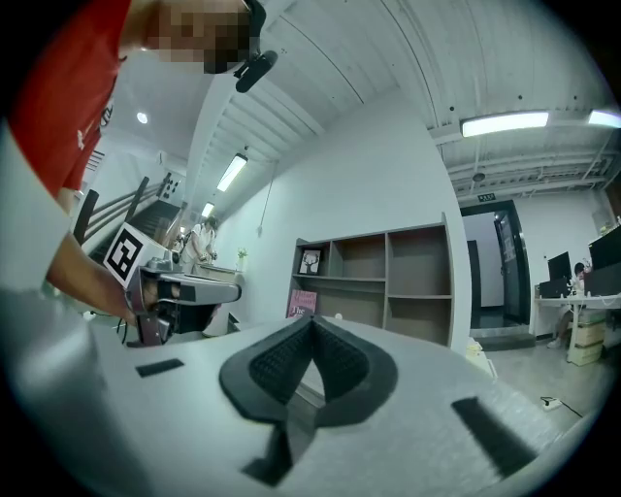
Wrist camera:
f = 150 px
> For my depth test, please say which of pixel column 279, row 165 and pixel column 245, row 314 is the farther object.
Pixel column 279, row 165 lies farther out.
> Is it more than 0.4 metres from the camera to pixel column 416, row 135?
Yes
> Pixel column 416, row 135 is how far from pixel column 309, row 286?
They're about 1.33 metres apart.
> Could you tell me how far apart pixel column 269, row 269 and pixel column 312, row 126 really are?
They're about 1.84 metres apart.
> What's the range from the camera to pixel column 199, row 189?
Roughly 3.20 metres.
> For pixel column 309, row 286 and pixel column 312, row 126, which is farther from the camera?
Pixel column 312, row 126.
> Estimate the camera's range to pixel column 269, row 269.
The camera is 1.51 metres from pixel column 269, row 269.
